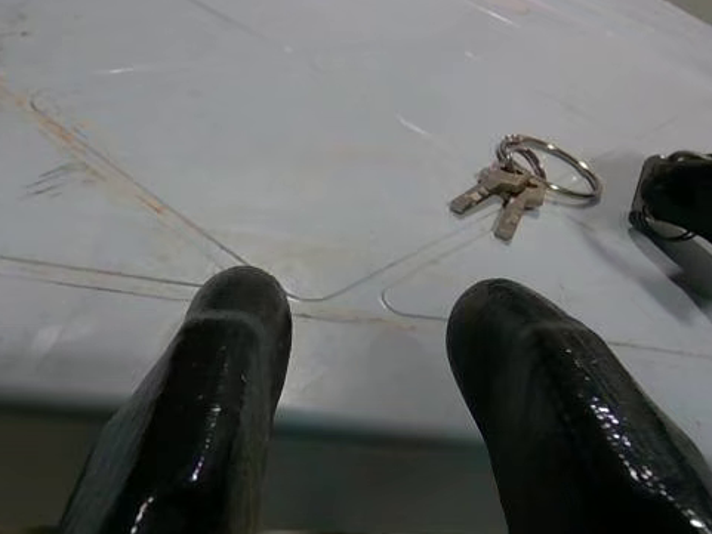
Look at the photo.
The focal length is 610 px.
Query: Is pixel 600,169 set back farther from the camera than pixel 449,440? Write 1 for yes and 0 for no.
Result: 1
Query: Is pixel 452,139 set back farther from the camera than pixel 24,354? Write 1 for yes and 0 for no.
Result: 1
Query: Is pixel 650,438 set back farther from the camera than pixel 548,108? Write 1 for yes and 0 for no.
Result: 0
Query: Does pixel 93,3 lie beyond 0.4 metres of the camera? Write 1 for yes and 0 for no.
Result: 0
